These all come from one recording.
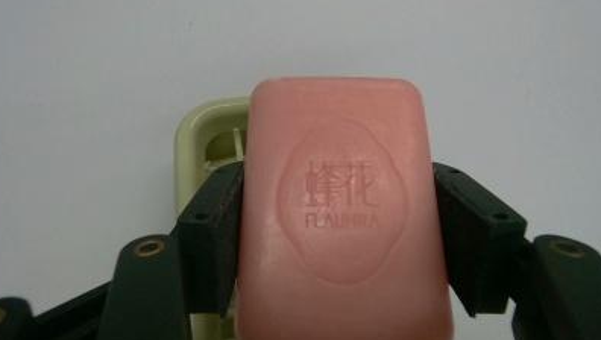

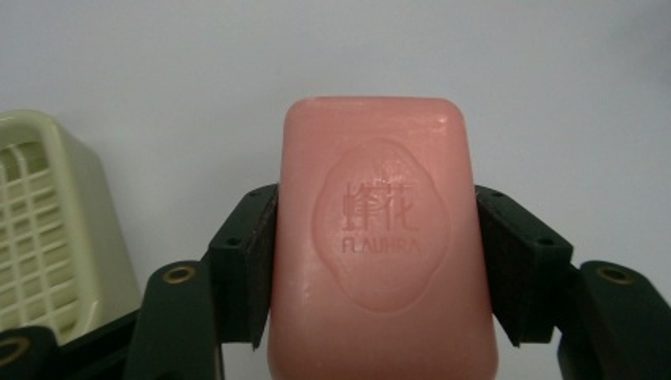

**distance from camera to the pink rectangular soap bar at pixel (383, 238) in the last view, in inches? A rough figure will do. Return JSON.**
{"value_in": 3}

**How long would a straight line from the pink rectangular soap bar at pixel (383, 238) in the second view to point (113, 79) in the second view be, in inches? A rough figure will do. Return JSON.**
{"value_in": 8}

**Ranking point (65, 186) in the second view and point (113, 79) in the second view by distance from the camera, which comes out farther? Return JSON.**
{"value": "point (113, 79) in the second view"}

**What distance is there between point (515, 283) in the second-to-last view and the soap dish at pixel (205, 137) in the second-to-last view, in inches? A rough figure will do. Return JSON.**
{"value_in": 5}

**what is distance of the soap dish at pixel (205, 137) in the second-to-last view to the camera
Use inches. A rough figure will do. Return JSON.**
{"value_in": 6}

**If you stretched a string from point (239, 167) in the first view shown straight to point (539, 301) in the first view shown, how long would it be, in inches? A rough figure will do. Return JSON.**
{"value_in": 3}

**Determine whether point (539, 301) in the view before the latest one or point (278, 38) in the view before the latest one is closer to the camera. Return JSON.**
{"value": "point (539, 301) in the view before the latest one"}

